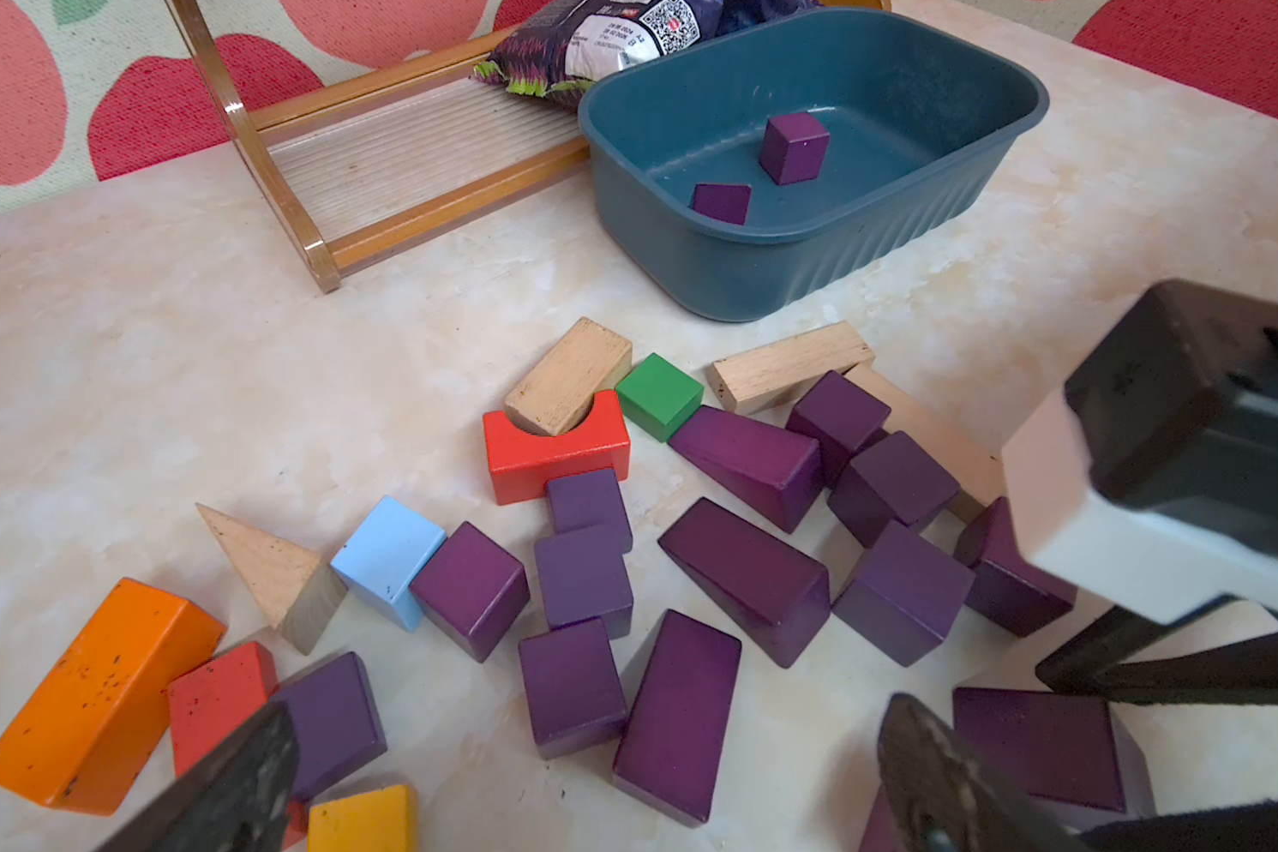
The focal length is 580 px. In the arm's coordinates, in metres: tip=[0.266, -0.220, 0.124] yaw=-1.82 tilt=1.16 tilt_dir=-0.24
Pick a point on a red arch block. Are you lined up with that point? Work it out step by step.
Red arch block: at (557, 449)
Going straight down, the gripper lands at: (589, 809)
Offset right in the image ≈ -0.010 m
Offset up in the image ≈ 0.110 m
Image right, in the arm's axes = (cos(yaw), sin(yaw)) = (cos(-1.82), sin(-1.82)) = (-0.247, -0.969)
Image up, in the arm's axes = (-sin(yaw), cos(yaw)) = (0.969, -0.247)
Move = offset right · image right + offset up · image up = -0.010 · (-0.247, -0.969) + 0.110 · (0.969, -0.247) = (0.109, -0.017) m
Target = tip + move = (0.266, -0.220) + (0.109, -0.017) = (0.375, -0.237) m
Distance to move = √(0.109² + (-0.017)²) = 0.110 m
Lined up (within 0.02 m)? 0.110 ≥ 0.02, so no
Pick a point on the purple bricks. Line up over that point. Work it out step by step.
Purple bricks: at (747, 580)
Going straight down, the gripper lands at: (589, 809)
Offset right in the image ≈ 0.059 m
Offset up in the image ≈ 0.063 m
Image right, in the arm's axes = (cos(yaw), sin(yaw)) = (cos(-1.82), sin(-1.82)) = (-0.247, -0.969)
Image up, in the arm's axes = (-sin(yaw), cos(yaw)) = (0.969, -0.247)
Move = offset right · image right + offset up · image up = 0.059 · (-0.247, -0.969) + 0.063 · (0.969, -0.247) = (0.046, -0.073) m
Target = tip + move = (0.266, -0.220) + (0.046, -0.073) = (0.312, -0.293) m
Distance to move = √(0.046² + (-0.073)²) = 0.086 m
Lined up to begin with (within 0.02 m)? 0.086 ≥ 0.02, so no
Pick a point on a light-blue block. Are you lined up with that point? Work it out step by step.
Light-blue block: at (387, 556)
Going straight down, the gripper lands at: (589, 809)
Offset right in the image ≈ -0.070 m
Offset up in the image ≈ 0.067 m
Image right, in the arm's axes = (cos(yaw), sin(yaw)) = (cos(-1.82), sin(-1.82)) = (-0.247, -0.969)
Image up, in the arm's axes = (-sin(yaw), cos(yaw)) = (0.969, -0.247)
Move = offset right · image right + offset up · image up = -0.070 · (-0.247, -0.969) + 0.067 · (0.969, -0.247) = (0.082, 0.051) m
Target = tip + move = (0.266, -0.220) + (0.082, 0.051) = (0.348, -0.169) m
Distance to move = √(0.082² + 0.051²) = 0.097 m
Lined up (within 0.02 m)? 0.097 ≥ 0.02, so no
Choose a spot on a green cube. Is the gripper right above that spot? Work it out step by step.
Green cube: at (657, 396)
Going straight down, the gripper lands at: (589, 809)
Offset right in the image ≈ 0.034 m
Offset up in the image ≈ 0.144 m
Image right, in the arm's axes = (cos(yaw), sin(yaw)) = (cos(-1.82), sin(-1.82)) = (-0.247, -0.969)
Image up, in the arm's axes = (-sin(yaw), cos(yaw)) = (0.969, -0.247)
Move = offset right · image right + offset up · image up = 0.034 · (-0.247, -0.969) + 0.144 · (0.969, -0.247) = (0.131, -0.069) m
Target = tip + move = (0.266, -0.220) + (0.131, -0.069) = (0.397, -0.289) m
Distance to move = √(0.131² + (-0.069)²) = 0.148 m
Lined up (within 0.02 m)? 0.148 ≥ 0.02, so no
